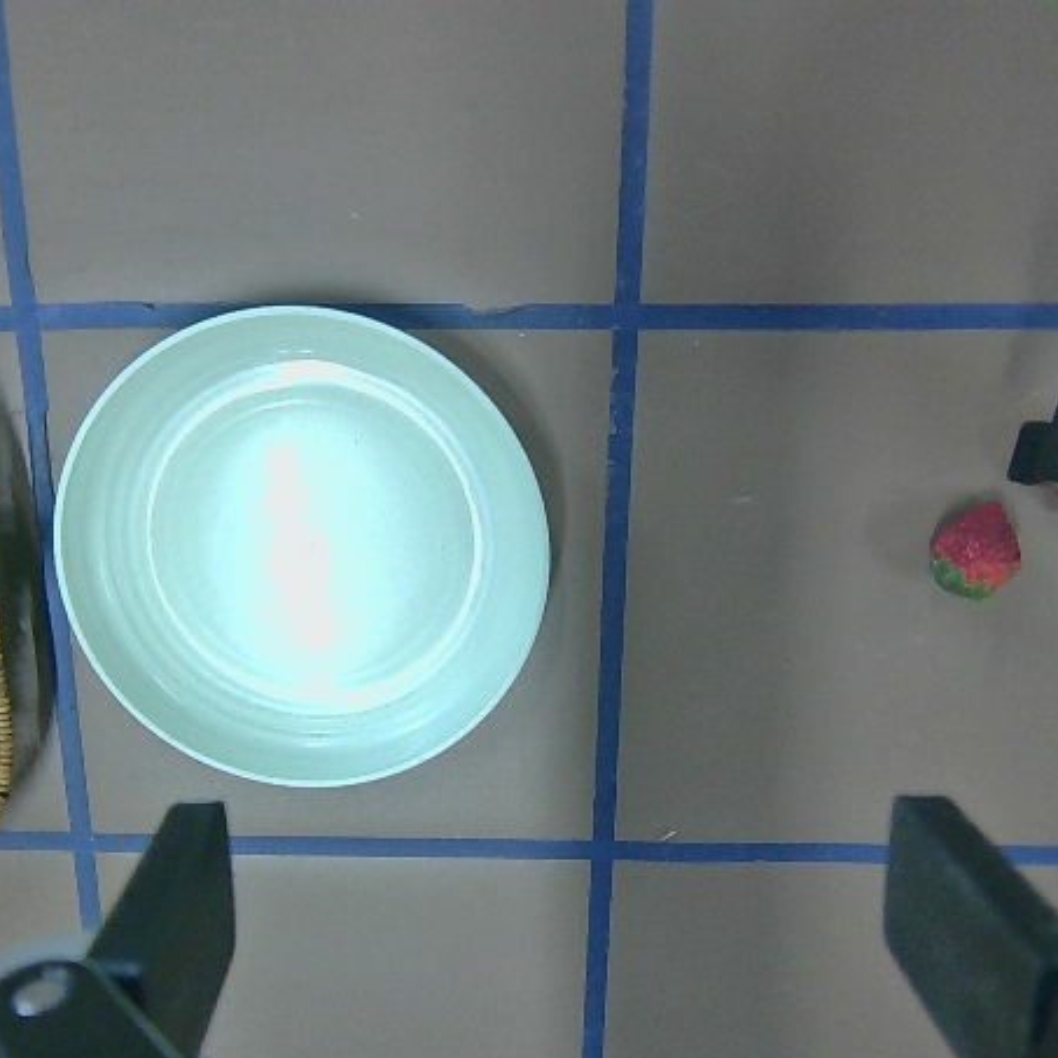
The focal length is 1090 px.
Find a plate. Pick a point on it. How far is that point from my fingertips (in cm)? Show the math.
Where the fingertips would meet: pixel (557, 822), depth ~ 15.9 cm
Plate: pixel (297, 540), depth ~ 44.9 cm
Forward = object depth - fingertip depth = 44.9 - 15.9 = 29.0 cm
Right of the fingertips ~ -8.6 cm
Down from the fingertips ~ -4.5 cm
Straight-line distance = sqrt(forward**2 + right**2 + down**2) = sqrt(29.0**2 + (-8.6)**2 + (-4.5)**2) = 30.6 cm
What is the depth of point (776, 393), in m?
0.43
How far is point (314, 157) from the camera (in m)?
0.41
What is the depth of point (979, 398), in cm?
43.3
